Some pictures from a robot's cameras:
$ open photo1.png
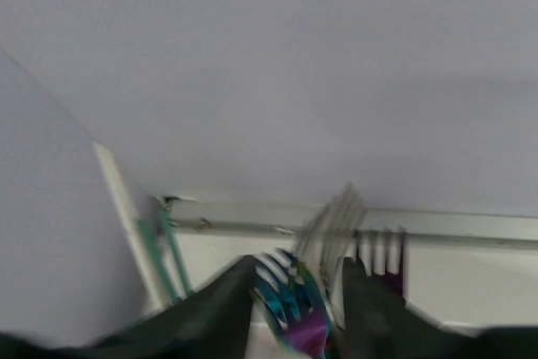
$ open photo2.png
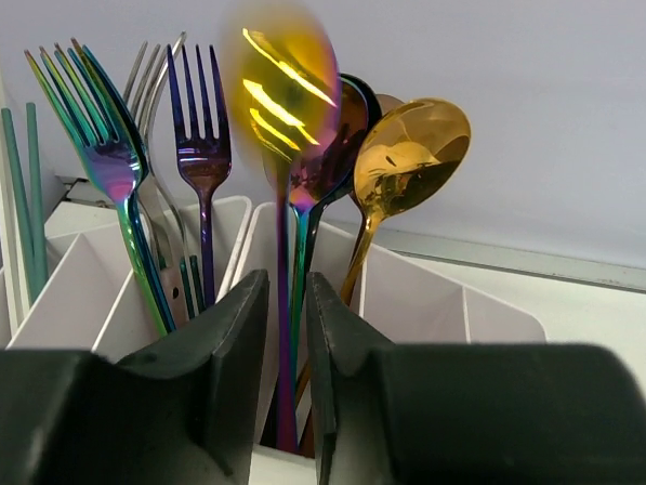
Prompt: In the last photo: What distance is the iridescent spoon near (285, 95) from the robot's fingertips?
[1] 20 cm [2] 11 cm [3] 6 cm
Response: [3]

